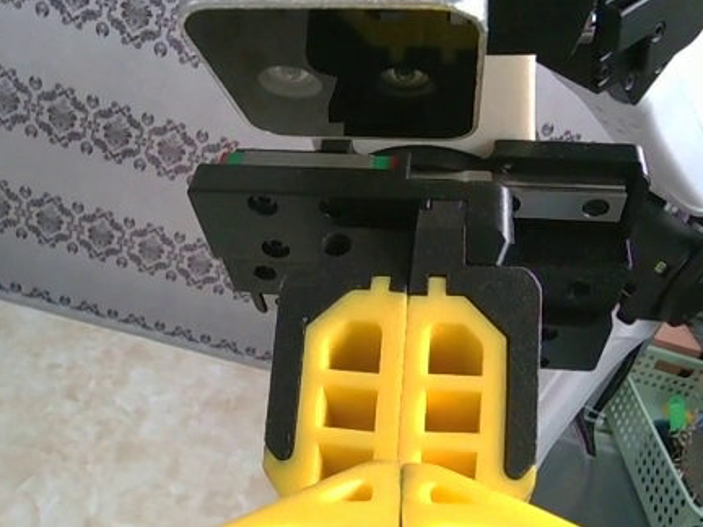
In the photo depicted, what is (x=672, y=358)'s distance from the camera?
96.0 centimetres

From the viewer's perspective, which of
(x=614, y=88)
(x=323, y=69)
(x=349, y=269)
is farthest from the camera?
(x=614, y=88)

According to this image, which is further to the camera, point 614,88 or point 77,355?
point 77,355

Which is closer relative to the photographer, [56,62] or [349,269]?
[349,269]

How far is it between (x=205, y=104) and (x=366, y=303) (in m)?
0.619

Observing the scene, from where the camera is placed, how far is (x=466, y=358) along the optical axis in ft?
0.418

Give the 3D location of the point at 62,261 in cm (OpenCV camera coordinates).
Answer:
(-35.1, -0.3, 80.2)

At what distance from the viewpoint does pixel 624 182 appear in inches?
5.73

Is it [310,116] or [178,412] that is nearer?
[310,116]

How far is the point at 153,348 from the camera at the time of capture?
752mm

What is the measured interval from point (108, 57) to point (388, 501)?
0.698 meters

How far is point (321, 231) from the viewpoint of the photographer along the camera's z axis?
14.9 cm

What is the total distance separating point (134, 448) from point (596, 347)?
1.810ft

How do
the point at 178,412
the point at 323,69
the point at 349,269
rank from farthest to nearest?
the point at 178,412 > the point at 349,269 > the point at 323,69

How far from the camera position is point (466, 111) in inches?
4.94

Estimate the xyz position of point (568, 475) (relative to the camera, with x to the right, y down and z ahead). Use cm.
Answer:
(26.9, 26.3, 77.5)

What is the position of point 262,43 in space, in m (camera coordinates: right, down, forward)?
(-0.014, -0.036, 0.105)

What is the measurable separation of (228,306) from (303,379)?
0.717m

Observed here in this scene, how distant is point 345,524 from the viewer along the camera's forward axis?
73 millimetres

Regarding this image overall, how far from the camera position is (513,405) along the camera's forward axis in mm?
116

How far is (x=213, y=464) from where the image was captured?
2.097 ft

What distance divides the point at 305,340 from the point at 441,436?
3.2cm

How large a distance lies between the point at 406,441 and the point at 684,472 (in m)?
0.780
